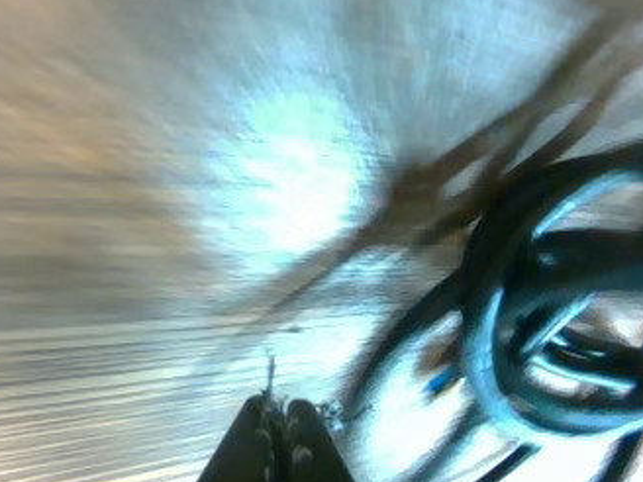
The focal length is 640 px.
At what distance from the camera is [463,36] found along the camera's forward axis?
8.2cm

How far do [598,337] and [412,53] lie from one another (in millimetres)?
105

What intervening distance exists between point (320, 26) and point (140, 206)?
31 millimetres

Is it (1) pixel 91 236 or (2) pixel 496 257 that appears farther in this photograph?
(2) pixel 496 257

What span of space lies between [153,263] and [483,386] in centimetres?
8.1

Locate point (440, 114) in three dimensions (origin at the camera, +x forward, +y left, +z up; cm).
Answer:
(9.0, -1.7, 1.8)

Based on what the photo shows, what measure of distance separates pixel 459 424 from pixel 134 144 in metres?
0.140

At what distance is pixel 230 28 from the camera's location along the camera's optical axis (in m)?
0.066

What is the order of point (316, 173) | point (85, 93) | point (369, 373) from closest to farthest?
point (85, 93), point (316, 173), point (369, 373)

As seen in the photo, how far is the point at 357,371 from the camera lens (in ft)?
0.437

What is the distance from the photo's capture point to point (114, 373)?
0.321 ft

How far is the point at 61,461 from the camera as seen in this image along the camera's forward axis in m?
0.108

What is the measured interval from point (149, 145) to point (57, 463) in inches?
2.61

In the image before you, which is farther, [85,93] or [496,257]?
[496,257]

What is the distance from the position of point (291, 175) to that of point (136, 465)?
6.9cm

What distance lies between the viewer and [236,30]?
0.066 metres

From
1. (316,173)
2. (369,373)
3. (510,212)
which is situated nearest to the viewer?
(316,173)

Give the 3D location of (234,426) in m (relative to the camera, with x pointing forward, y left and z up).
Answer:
(0.082, 0.011, -0.023)

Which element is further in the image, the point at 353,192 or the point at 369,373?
the point at 369,373

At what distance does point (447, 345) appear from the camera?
0.143 meters

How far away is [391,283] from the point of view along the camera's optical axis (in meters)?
0.116

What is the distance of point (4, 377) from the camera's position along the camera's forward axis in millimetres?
87

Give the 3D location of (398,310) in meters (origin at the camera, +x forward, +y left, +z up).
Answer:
(0.124, -0.015, -0.013)
